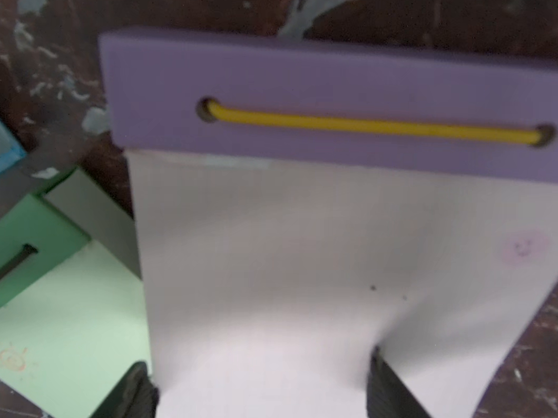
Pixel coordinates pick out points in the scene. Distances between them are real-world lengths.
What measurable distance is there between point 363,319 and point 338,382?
22mm

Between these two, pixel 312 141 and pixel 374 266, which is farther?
pixel 374 266

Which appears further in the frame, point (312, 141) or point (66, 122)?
point (66, 122)

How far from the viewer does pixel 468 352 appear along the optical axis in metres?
0.104

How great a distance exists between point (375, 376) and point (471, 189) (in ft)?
0.171

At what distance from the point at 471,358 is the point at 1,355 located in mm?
158

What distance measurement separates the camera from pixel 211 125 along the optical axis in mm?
63

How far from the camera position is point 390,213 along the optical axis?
0.077 metres

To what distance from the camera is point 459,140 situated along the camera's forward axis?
0.062m

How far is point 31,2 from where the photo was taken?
7.5 cm

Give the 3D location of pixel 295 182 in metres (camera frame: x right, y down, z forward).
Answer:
(0.003, -0.005, 0.072)

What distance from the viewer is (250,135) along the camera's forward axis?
0.064m

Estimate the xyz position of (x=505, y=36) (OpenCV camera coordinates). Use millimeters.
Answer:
(44, -32, 70)

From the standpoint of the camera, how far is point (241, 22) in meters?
0.073

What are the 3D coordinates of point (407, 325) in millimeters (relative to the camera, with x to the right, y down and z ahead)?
(32, 27, 94)

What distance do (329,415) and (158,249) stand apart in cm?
6.9

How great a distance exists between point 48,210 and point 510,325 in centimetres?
12.5

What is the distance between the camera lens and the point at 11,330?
0.395ft

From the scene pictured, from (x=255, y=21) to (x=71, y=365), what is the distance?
12.7 cm

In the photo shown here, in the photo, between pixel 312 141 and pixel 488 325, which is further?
pixel 488 325

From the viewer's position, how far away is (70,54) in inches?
3.20
